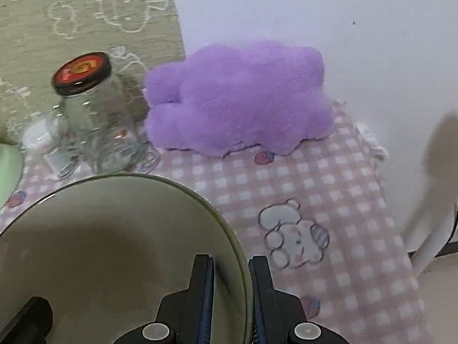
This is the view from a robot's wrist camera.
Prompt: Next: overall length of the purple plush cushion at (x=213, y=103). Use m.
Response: Roughly 0.217 metres.

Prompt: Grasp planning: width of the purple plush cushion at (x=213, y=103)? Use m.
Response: Roughly 0.119 metres.

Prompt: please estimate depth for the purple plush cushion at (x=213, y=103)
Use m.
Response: Roughly 0.368 metres.

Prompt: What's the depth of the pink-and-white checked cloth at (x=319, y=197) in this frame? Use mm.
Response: Roughly 356 millimetres.

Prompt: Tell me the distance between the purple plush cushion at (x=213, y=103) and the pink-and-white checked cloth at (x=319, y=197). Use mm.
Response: Roughly 156 millimetres.

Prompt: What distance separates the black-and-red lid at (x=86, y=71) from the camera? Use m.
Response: Roughly 0.321 metres.

